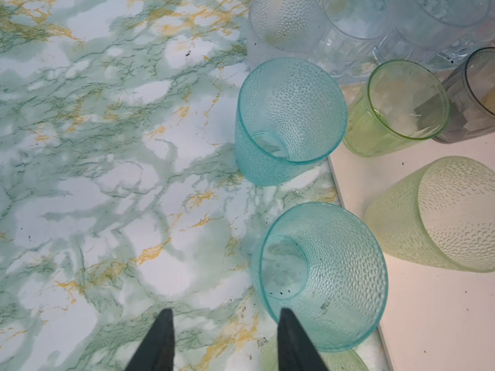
### The gripper must shift which way to line up with the teal tumbler @ (x=292, y=108), left or right?
Going by the photo, right.

### How far does the TCP still need to travel forward to reach the level of the teal tumbler @ (x=292, y=108)?
Estimated 20.3 centimeters.

